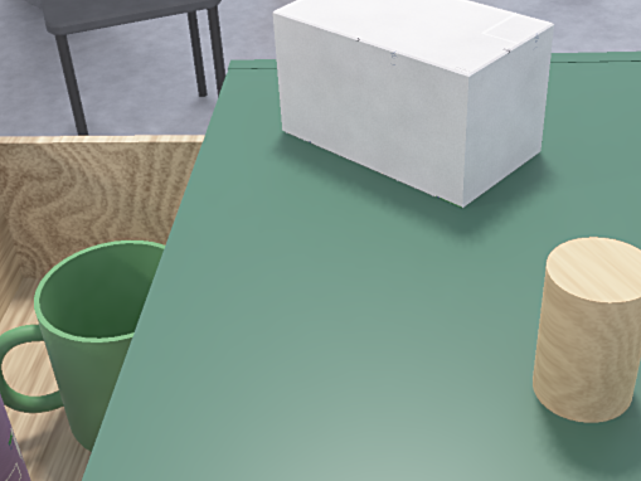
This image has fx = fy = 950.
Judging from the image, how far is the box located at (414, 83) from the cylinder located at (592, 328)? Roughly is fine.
They're about 16 centimetres apart.
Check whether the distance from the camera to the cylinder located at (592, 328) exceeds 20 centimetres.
Yes
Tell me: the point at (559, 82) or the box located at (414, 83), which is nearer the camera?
The box located at (414, 83), it seems.
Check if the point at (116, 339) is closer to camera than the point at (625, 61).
Yes
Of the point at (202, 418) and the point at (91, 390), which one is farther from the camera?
The farther one is the point at (91, 390).
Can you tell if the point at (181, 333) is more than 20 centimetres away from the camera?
Yes
